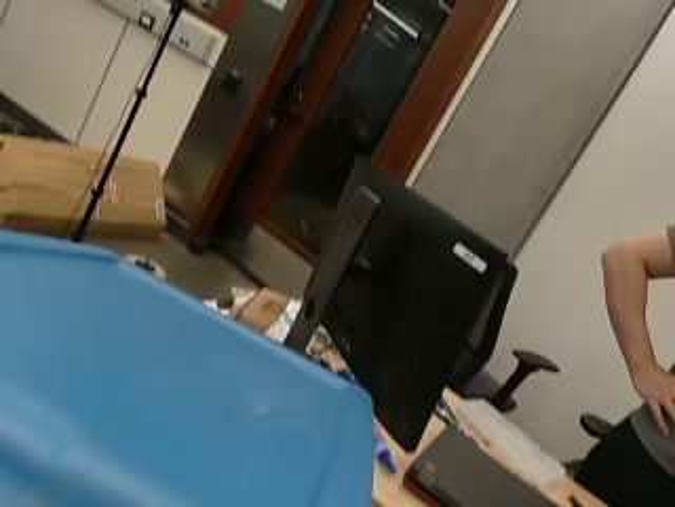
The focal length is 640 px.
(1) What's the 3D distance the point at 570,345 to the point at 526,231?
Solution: Measured point to point, the point at 570,345 and the point at 526,231 are 0.58 m apart.
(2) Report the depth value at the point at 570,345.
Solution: The point at 570,345 lies at roughly 3.03 m from the camera.
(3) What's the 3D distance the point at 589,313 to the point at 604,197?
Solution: distance from the point at 589,313 to the point at 604,197 is roughly 0.54 m
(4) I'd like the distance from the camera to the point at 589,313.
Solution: The point at 589,313 is at a depth of 2.99 m.
